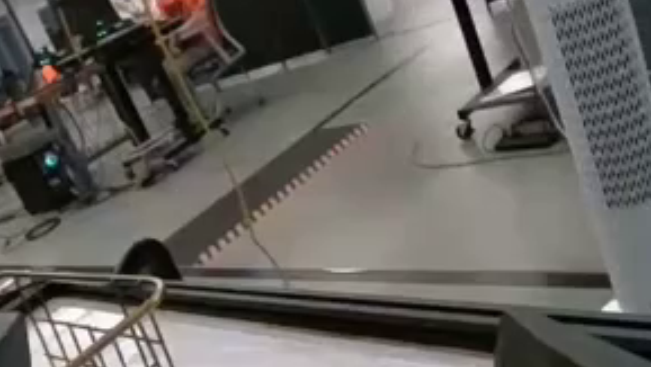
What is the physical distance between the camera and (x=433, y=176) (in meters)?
2.945

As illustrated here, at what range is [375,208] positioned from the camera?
9.409ft

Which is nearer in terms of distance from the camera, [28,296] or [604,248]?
[28,296]

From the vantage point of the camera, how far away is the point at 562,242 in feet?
7.097

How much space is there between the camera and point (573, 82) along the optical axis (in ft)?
4.923

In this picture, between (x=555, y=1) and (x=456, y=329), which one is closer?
(x=456, y=329)

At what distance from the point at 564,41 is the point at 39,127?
3.874 meters

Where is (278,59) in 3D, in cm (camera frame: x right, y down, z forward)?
(-35.6, -88.7, 529.0)

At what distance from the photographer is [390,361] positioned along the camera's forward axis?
0.434 metres

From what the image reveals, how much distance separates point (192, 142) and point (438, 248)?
8.785 feet

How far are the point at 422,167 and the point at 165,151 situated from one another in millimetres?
2016

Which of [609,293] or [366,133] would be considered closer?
[609,293]

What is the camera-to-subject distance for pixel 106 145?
15.505ft

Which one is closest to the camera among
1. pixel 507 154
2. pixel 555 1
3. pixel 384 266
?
pixel 555 1

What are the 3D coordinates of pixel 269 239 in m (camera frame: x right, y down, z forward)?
(-0.235, 0.230, 2.950)

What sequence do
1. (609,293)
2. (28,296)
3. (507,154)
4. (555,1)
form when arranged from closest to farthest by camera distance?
(28,296), (555,1), (609,293), (507,154)

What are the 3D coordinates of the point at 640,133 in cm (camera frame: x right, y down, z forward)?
(59.4, -9.2, 152.1)

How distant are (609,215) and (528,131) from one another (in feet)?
4.811

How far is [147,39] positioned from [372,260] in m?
2.491

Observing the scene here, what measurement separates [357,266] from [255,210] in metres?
0.936

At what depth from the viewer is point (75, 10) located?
4329mm

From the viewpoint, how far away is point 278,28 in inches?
205.64

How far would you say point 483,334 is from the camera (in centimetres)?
42.1
